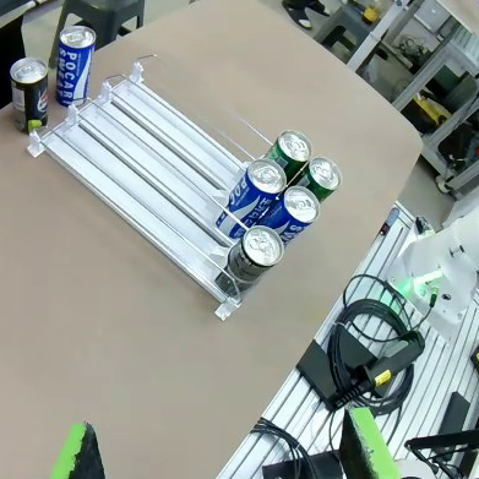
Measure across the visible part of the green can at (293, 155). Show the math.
Actual size ≈ 5.0 cm
Edges: (277, 139), (304, 166)
Apparent size = √((304 − 277)² + (166 − 139)²) = 38 px
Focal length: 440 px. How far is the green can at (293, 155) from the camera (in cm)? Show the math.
Depth = focal length × actual size / apparent size = 440 × 5.0 / 38 = 57.9 cm
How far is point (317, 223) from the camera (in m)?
0.714
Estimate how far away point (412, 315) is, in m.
0.890
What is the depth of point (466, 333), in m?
0.934
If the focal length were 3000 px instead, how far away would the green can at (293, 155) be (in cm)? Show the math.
Depth = focal length × actual size / apparent size = 3000 × 5.0 / 38 = 394.7 cm
